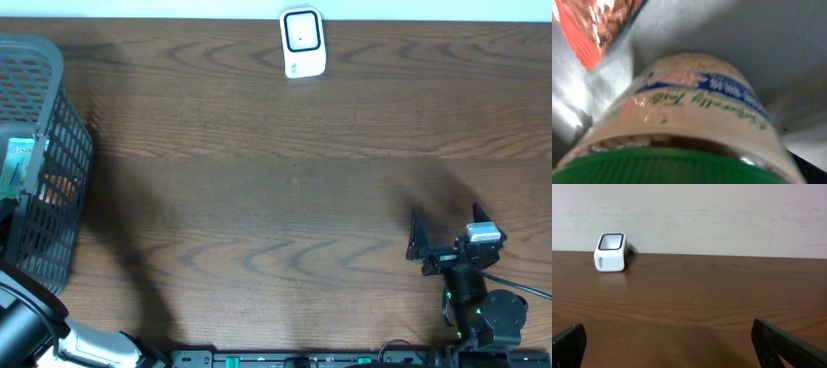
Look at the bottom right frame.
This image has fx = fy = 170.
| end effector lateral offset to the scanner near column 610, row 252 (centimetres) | left: 16 |
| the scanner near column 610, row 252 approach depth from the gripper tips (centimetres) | 38 |
